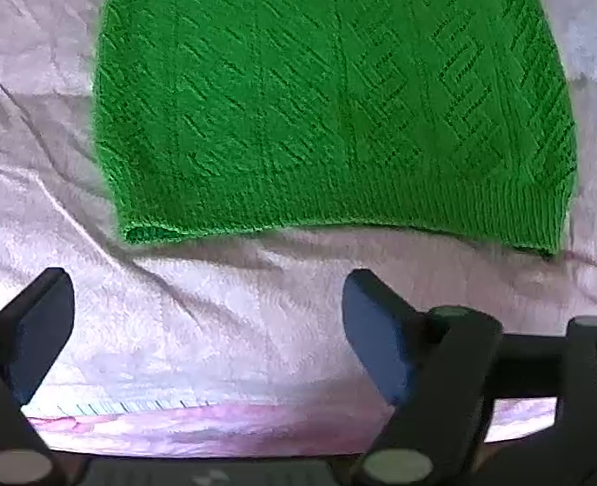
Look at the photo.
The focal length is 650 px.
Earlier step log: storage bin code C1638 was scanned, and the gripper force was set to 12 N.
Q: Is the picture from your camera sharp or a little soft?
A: A little soft and grainy
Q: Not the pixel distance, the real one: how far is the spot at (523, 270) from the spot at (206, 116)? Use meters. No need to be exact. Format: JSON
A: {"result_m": 0.26}
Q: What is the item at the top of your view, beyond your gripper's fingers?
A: A green knitted garment
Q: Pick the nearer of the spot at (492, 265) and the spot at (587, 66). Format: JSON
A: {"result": "spot at (492, 265)"}
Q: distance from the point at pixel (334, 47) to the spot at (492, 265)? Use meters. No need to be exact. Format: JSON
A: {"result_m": 0.21}
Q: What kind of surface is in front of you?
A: A wrinkled, pale pinkish cloth
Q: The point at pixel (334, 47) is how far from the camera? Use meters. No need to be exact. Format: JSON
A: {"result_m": 0.50}
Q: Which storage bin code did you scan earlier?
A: The storage bin code I scanned was C1638.
